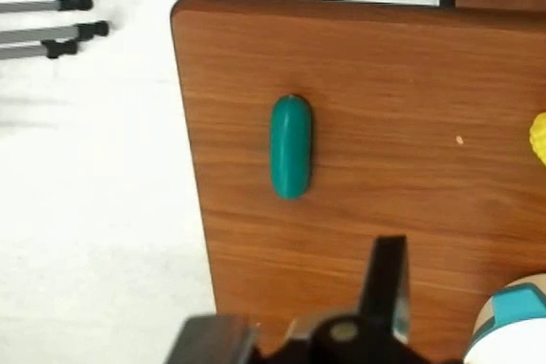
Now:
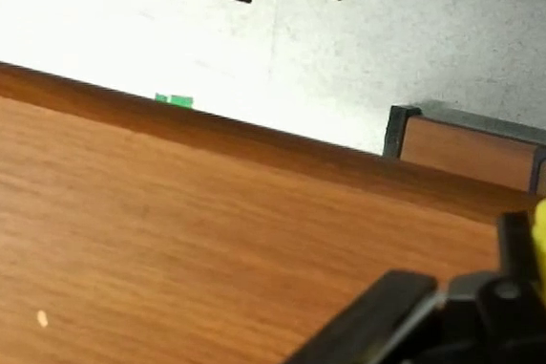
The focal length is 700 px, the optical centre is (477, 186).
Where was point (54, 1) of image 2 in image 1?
out of view
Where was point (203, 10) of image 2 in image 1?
out of view
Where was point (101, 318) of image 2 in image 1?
[496, 132]
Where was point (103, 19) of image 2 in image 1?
out of view
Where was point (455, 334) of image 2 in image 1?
on the gripper
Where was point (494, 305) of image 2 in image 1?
on the gripper
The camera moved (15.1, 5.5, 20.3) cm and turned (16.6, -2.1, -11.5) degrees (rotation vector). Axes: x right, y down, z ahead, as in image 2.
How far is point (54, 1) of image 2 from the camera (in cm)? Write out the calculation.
Same point in image 1: out of view, so can't triangulate
Depth by eye ≈ 120.4 cm
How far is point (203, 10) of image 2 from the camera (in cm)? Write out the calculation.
Same point in image 1: out of view, so can't triangulate
Depth by eye ≈ 112.4 cm
